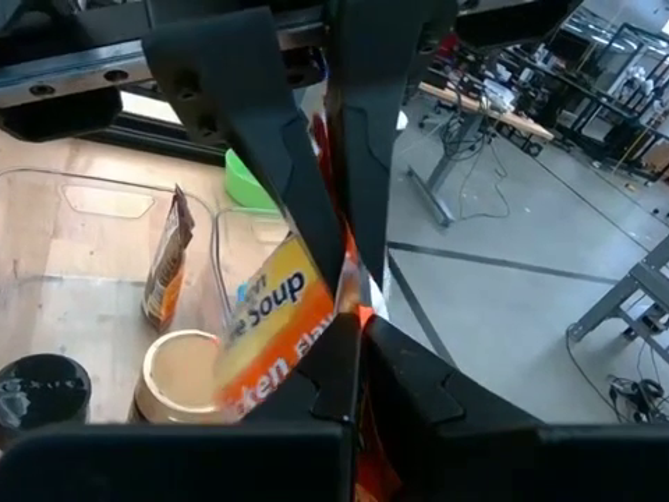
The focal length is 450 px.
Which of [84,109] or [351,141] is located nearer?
[351,141]

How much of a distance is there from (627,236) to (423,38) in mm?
5281

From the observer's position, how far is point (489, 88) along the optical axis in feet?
9.10

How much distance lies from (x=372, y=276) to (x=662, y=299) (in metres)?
2.60

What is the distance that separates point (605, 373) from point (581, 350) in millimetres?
152

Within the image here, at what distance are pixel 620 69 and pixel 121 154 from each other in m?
6.09

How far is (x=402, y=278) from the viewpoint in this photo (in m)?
2.31

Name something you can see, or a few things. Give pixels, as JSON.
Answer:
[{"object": "packet", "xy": [272, 328]}]

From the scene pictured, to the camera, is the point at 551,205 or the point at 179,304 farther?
the point at 551,205

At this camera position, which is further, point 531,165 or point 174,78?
point 531,165

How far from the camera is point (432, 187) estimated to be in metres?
3.19

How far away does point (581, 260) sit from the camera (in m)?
3.54

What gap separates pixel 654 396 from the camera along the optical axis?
7.800ft

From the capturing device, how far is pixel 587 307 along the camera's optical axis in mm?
2953

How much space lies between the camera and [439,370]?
0.07m

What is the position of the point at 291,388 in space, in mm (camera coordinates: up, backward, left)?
(-21, -67, 6)

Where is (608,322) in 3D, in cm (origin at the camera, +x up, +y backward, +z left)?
(-45.2, -289.2, -171.6)

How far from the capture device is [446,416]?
60mm
